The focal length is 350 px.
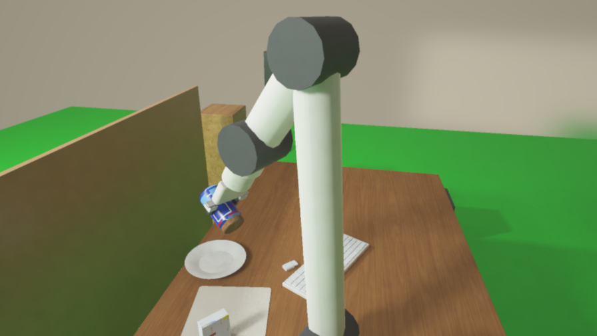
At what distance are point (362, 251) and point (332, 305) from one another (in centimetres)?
56.7

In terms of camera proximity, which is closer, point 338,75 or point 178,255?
point 338,75

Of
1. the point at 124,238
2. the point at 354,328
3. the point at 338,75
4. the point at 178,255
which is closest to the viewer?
the point at 338,75

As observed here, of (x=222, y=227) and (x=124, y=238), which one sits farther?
(x=124, y=238)

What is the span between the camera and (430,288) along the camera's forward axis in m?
1.13

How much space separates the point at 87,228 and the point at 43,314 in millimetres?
285

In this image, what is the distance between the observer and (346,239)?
1.34 metres

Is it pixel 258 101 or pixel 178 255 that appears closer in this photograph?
pixel 258 101

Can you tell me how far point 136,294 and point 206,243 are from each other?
0.52m

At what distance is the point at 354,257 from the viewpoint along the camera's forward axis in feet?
4.09

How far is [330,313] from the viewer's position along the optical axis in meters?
0.74

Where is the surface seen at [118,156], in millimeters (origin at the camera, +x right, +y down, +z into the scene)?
(-694, -45, 1355)

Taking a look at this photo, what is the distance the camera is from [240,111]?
2.39m

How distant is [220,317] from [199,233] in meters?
1.30

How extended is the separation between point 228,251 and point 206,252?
0.260ft

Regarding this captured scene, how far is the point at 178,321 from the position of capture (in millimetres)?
1003

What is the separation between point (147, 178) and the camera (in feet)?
5.11

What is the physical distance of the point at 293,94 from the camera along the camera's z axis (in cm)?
60.0

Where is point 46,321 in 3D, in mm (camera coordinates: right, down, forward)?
(-781, 477, 1089)

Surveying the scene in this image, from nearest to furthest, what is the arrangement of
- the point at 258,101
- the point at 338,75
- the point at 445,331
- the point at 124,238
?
the point at 338,75 → the point at 258,101 → the point at 445,331 → the point at 124,238

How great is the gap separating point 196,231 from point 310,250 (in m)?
1.56

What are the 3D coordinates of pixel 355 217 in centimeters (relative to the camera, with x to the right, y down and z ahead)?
(24.5, 21.4, 150.9)

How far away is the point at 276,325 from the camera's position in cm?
99.6
